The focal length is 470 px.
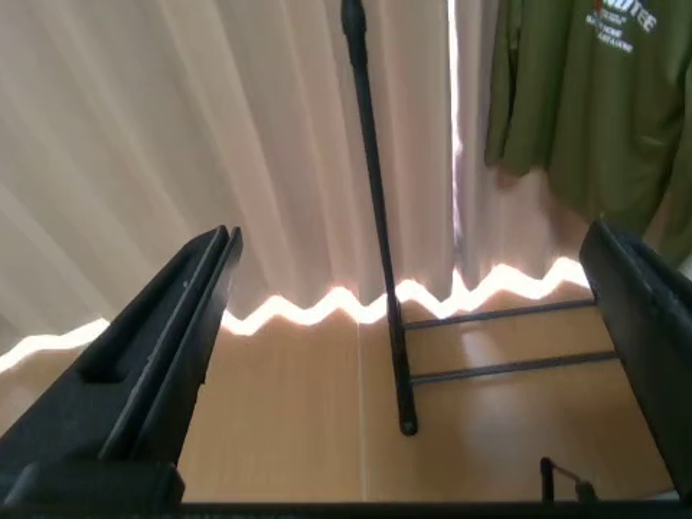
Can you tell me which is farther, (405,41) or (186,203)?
(186,203)

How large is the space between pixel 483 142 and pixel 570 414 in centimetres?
63.9

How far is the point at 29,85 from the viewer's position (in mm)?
902

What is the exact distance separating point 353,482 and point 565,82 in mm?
900

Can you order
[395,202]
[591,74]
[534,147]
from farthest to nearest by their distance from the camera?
[395,202]
[534,147]
[591,74]

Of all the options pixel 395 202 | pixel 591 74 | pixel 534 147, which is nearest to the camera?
pixel 591 74

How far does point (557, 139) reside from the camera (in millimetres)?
851

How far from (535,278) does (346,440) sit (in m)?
0.660

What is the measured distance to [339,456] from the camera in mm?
1089

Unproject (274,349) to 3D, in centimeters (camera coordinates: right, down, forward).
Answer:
(-19.6, 24.8, 133.2)

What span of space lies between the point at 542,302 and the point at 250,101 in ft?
2.932

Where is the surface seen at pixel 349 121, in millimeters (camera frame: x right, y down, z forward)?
(8, -280, 967)

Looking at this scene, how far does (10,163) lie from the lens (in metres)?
1.024

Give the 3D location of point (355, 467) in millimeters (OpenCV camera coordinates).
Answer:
(22, 465, 1064)

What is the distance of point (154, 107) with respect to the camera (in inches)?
37.03

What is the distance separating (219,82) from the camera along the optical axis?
0.909 metres

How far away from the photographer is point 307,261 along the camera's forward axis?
126.5cm

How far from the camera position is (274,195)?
1.085 m

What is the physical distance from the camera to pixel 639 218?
76.8 cm

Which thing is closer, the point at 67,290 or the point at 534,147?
the point at 534,147

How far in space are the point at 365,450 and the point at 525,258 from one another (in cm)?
64.1

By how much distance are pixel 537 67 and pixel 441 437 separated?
79.3 cm

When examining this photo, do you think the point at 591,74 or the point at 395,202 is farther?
the point at 395,202
